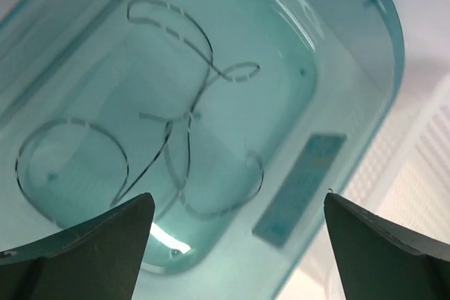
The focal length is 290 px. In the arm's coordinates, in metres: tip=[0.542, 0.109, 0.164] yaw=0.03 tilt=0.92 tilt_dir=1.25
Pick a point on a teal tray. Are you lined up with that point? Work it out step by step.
Teal tray: pixel (352, 124)
Where the gripper would land if lowered straight down: (168, 180)
Gap right in the image ~ 0.164 m
Gap up in the image ~ 0.054 m
Image right, in the arm's axes = (cos(yaw), sin(yaw)) = (cos(0.03), sin(0.03)) = (1.000, 0.030)
Image up, in the arm's axes = (-sin(yaw), cos(yaw)) = (-0.030, 1.000)
Move = gap right * image right + gap up * image up = 0.164 * (1.000, 0.030) + 0.054 * (-0.030, 1.000) = (0.162, 0.059) m
Goal = tip + move = (0.542, 0.109) + (0.162, 0.059) = (0.704, 0.168) m
Distance to move = sqrt(0.162**2 + 0.059**2) = 0.172 m
Lined up (within 0.02 m)? 0.172 >= 0.02, so no
